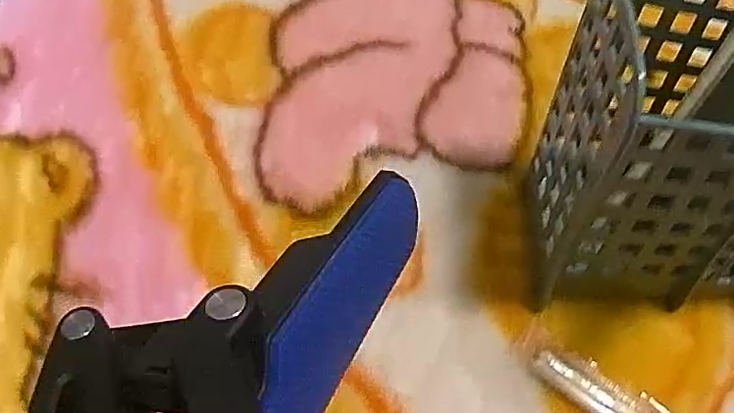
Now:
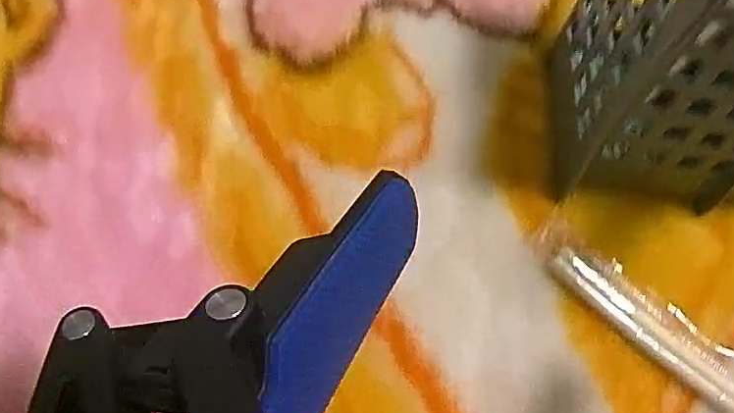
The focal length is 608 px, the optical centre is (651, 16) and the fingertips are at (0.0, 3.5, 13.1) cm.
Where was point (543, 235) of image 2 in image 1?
[524, 343]
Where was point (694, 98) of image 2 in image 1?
[635, 220]
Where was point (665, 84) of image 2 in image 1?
[608, 213]
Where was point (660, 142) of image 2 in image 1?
[618, 256]
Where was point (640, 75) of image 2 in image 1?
[584, 205]
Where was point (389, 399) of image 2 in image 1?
out of view
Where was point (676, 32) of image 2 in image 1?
[603, 171]
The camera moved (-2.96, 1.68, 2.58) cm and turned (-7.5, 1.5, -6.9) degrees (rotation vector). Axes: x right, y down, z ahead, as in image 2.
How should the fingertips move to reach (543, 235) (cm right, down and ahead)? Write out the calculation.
Same point in image 1: (524, 343)
Lens distortion: too large to triangulate
Estimated depth ≈ 18.3 cm
Right of the camera ≈ -3.5 cm
Down from the camera ≈ 7.0 cm
Offset = (right, down, depth) - fingertips = (-3.5, 7.0, 18.3) - (0.0, 3.5, 13.1) = (-3.5, 3.5, 5.2) cm
Between the fingers? no
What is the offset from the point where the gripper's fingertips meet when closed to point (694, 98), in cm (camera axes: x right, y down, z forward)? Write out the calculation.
Same point in image 1: (635, 220)
Lens distortion: small
Without the rotation = (635, 220) rotated by (7.5, -1.5, 6.9) degrees = (601, 131)
Shift in x = 601 - 694 = -93 px
Pixels from centre = 601 - 651 = -50 px
Depth = (focal length · move right - pixels from centre · move ahead) / shift = (608 · (-2.96) - (-50) · 2.58) / (-93) = (-1799.68 - (-129)) / (-93) = -1670.68 / (-93) = 18.0 cm
Right of the camera = (x - centre x) · depth / focal length = (694 - 651) · 18.0 / 608 = 1.3 cm
Down from the camera = (y - centre y) · depth / focal length = (98 - 16) · 18.0 / 608 = 2.4 cm
Offset = (right, down, depth) - fingertips = (1.3, 2.4, 18.0) - (0.0, 3.5, 13.1) = (1.3, -1.1, 4.9) cm
Between the fingers? no
